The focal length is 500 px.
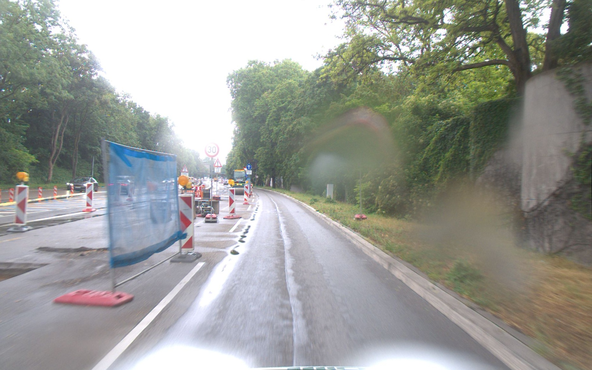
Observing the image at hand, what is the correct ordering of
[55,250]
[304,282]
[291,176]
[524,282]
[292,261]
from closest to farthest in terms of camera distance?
[524,282], [304,282], [292,261], [55,250], [291,176]

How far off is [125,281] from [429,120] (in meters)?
19.3

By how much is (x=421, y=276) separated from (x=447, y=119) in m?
14.9

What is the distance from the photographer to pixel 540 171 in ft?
40.4

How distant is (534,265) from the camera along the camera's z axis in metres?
8.46

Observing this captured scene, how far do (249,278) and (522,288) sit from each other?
4.02 meters

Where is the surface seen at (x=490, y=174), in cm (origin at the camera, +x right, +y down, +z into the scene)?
(637, -25, 1672)

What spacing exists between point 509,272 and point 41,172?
190 feet

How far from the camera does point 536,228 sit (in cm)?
1240

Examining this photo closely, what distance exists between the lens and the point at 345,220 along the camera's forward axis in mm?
18338

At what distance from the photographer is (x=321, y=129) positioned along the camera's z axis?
188 feet

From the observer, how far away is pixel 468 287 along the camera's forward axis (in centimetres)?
681

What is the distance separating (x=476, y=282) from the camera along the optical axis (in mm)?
6658

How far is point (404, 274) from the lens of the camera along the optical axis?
27.0ft

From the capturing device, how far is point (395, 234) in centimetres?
1337

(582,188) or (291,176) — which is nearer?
(582,188)

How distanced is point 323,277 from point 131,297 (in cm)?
317

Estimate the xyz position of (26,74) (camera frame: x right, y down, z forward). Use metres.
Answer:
(-21.50, -8.08, 39.09)

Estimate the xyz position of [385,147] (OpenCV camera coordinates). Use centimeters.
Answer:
(424, -165, 2484)

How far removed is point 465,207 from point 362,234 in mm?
8274

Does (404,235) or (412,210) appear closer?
(404,235)

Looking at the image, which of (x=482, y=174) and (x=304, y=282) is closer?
(x=304, y=282)

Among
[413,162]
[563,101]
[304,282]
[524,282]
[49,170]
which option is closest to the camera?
[524,282]
